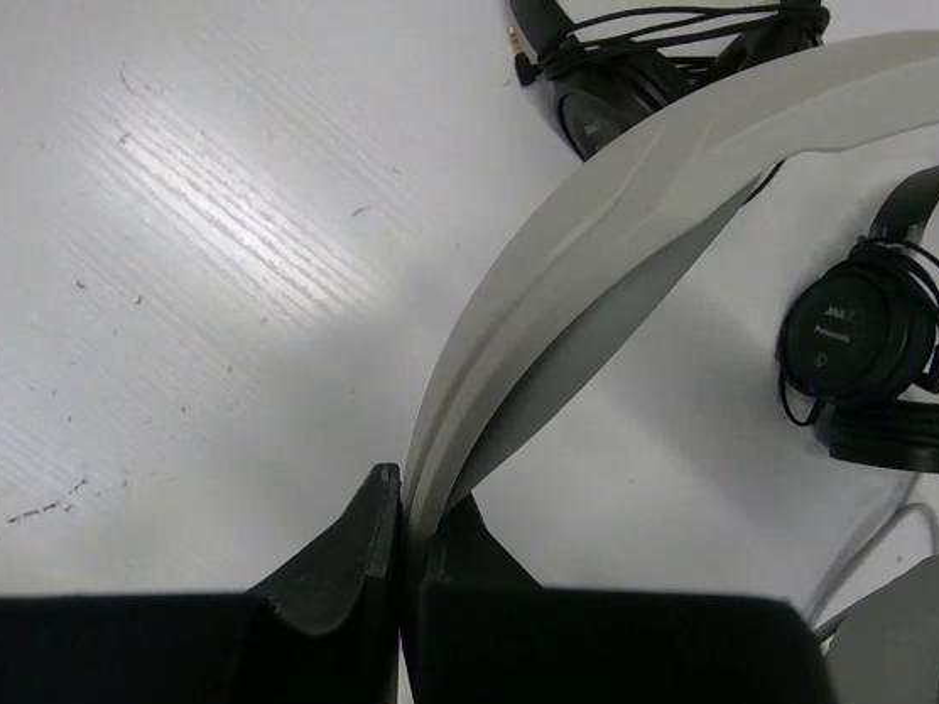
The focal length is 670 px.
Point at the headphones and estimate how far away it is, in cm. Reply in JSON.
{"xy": [863, 336], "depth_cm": 31.5}
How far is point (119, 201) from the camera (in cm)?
29.9
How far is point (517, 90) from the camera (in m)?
0.324
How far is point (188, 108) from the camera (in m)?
0.300
